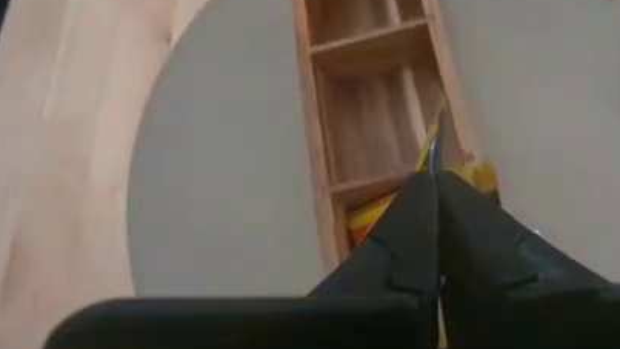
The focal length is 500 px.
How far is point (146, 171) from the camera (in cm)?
30.8
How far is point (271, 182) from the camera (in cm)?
28.9
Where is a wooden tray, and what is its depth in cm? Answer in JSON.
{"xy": [376, 57], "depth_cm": 27.6}
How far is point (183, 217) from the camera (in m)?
0.290
